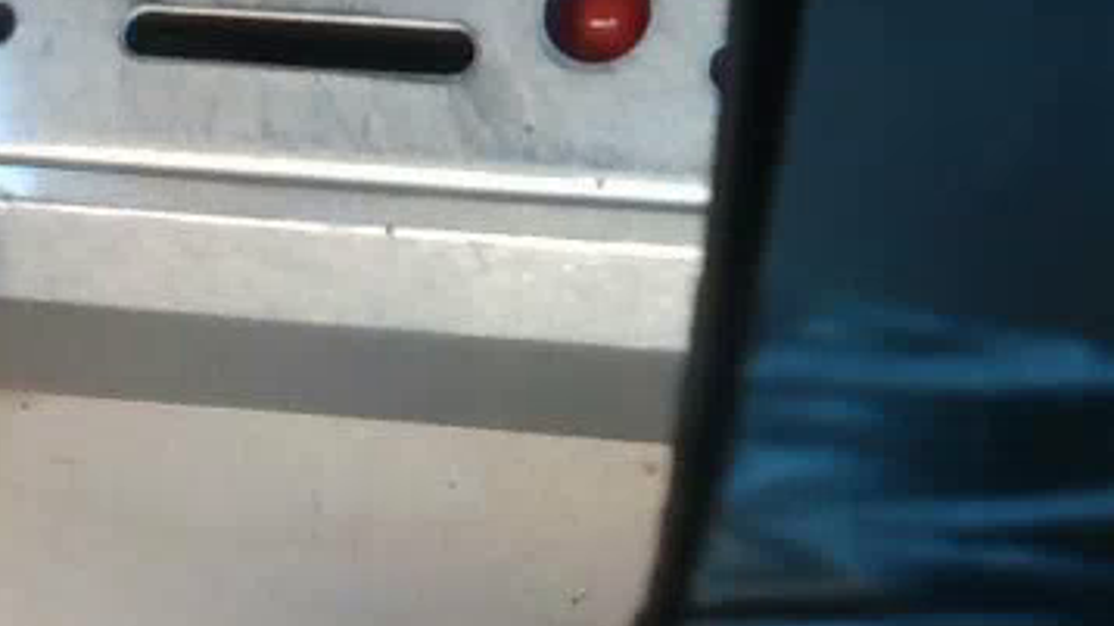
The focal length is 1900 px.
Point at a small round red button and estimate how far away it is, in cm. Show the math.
Position in the image: (599, 10)
Opposite edges: (542, 9), (651, 9)
Size in pixels = 651 - 542 = 109 px
Actual size ≈ 1.1 cm
Depth = focal length · actual size / size in pixels = 1900 · 1.1 / 109 = 19.2 cm
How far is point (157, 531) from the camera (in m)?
0.246
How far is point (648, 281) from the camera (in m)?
0.187
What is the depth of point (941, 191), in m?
0.078
